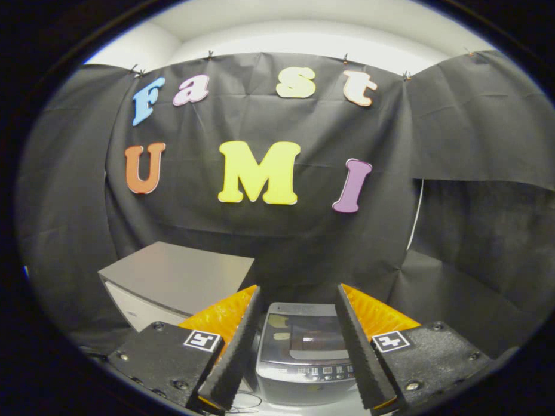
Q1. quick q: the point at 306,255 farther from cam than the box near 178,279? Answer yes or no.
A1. yes

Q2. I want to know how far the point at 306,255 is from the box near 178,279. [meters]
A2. 0.648

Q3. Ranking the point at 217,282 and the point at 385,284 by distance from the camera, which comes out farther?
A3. point at 385,284

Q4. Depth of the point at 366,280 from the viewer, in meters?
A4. 0.871

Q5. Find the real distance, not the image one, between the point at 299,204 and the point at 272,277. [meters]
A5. 0.455

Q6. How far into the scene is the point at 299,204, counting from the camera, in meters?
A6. 0.834

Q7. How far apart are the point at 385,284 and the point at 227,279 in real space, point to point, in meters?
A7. 0.798

